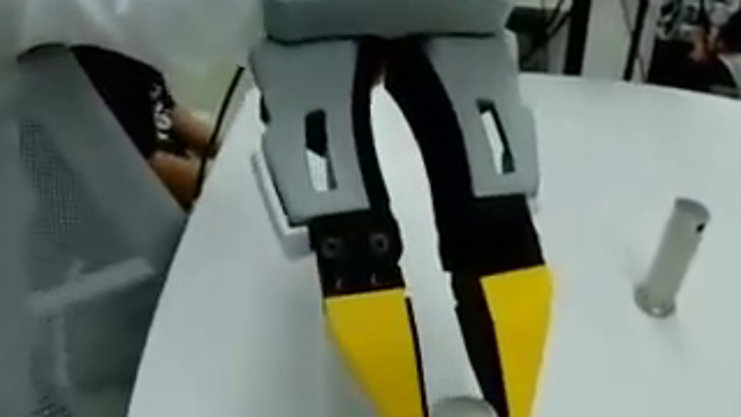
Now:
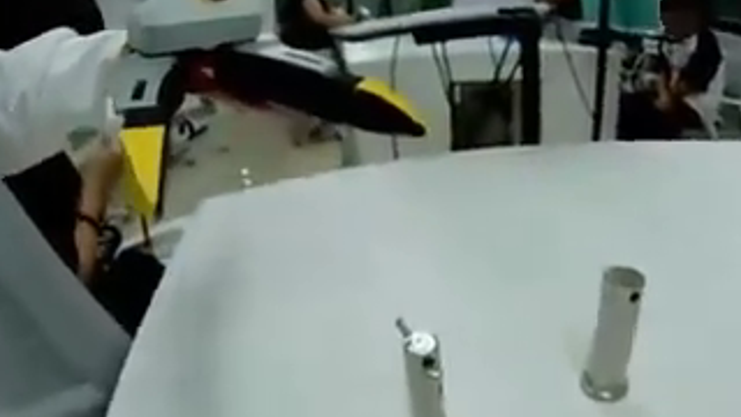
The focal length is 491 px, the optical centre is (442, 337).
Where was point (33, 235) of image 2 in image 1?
[98, 105]
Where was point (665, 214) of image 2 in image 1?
[706, 161]
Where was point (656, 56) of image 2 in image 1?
[696, 10]
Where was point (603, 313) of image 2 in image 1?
[666, 238]
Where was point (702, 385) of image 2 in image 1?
[736, 317]
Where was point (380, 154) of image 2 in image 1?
hidden
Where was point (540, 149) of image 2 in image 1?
[589, 81]
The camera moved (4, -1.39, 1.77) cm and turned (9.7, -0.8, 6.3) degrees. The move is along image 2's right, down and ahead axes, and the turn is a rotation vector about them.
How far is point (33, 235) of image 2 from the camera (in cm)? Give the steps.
Match in image 1: (98, 105)
Lens distortion: too large to triangulate
Depth ~ 24.2 cm
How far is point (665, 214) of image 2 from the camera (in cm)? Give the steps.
Match in image 1: (706, 161)
Lens distortion: too large to triangulate
Depth ~ 40.9 cm
